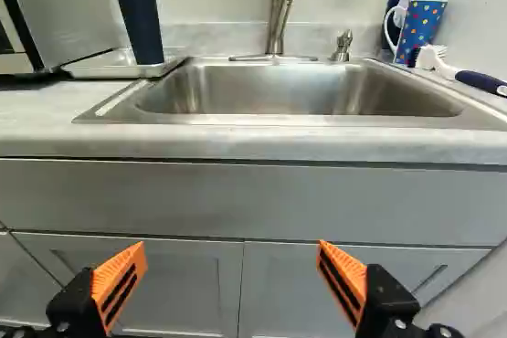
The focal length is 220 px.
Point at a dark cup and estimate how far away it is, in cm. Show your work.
Position in the image: (140, 25)
Opposite edges: (124, 23), (158, 19)
Size in the image = √((158 - 124)² + (23 - 19)²) = 34 px
Real size ≈ 7.6 cm
Distance from the camera = focal length × real size / size in the image = 220 × 7.6 / 34 = 49.2 cm
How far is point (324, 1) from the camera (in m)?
0.63
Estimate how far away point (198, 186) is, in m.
0.31
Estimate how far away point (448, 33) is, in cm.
52.1
